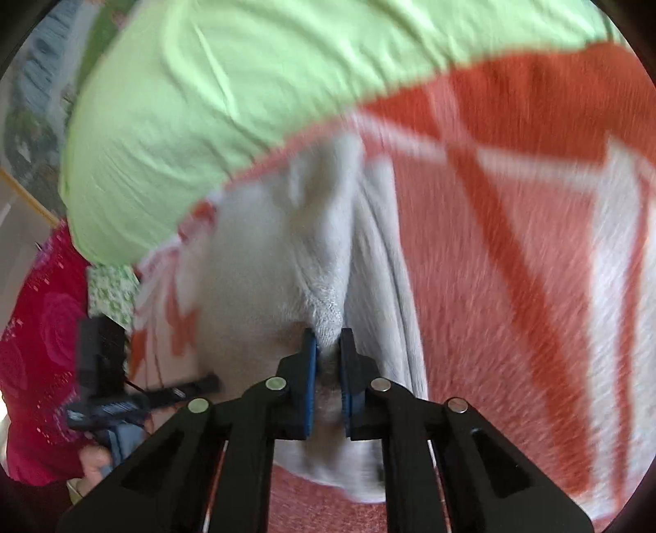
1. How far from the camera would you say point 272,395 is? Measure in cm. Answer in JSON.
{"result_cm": 7.4}
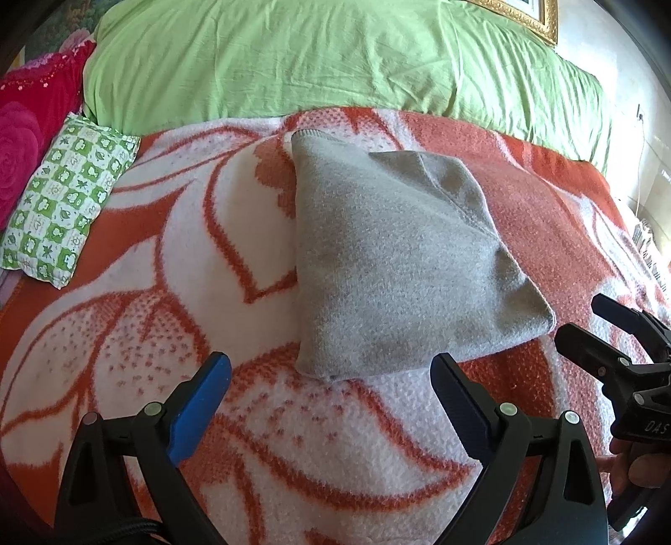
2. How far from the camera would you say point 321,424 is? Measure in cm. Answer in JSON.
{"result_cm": 17.1}
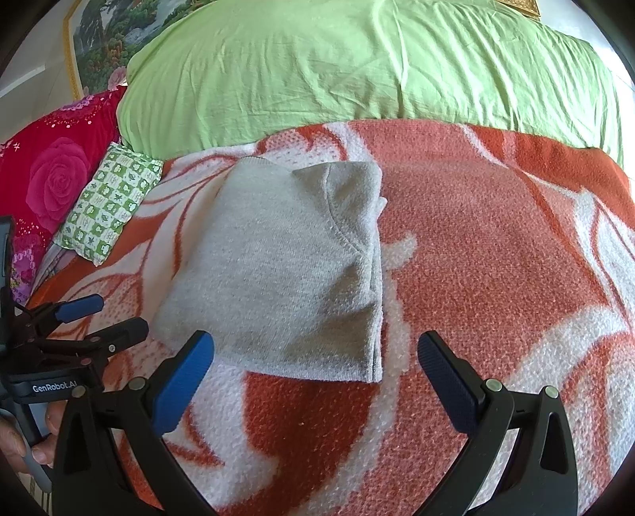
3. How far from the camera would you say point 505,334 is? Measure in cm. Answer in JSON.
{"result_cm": 15.4}
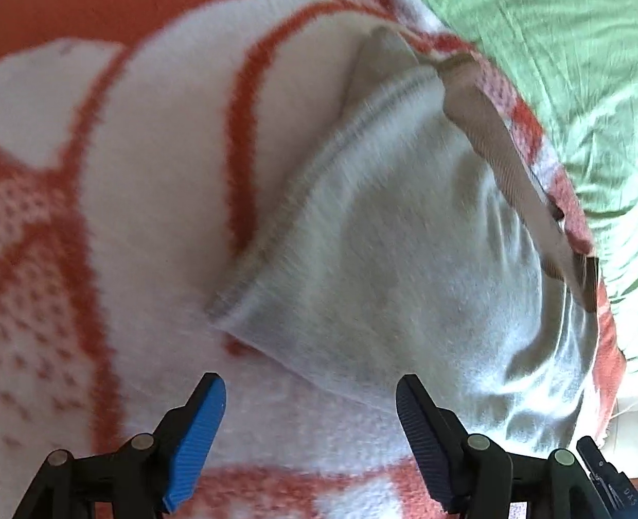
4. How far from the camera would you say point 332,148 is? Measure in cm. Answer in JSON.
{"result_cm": 15.9}
